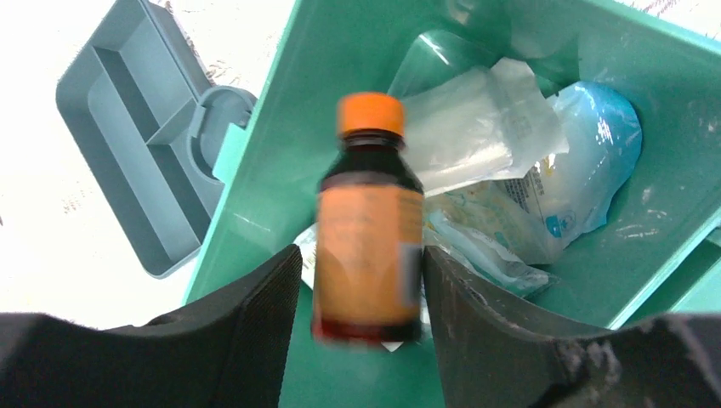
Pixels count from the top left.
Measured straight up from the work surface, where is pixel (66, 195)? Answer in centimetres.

Around 0.0 cm.

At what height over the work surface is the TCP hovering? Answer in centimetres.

Around 12.1 cm.

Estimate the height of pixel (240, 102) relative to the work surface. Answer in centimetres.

Around 11.0 cm.

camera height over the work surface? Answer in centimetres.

Around 25.4 cm.

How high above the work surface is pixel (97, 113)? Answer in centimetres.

Around 0.0 cm.

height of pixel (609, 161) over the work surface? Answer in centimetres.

Around 4.0 cm.

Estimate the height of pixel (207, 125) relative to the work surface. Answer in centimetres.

Around 10.9 cm.

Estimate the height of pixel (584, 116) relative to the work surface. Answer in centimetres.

Around 3.9 cm.

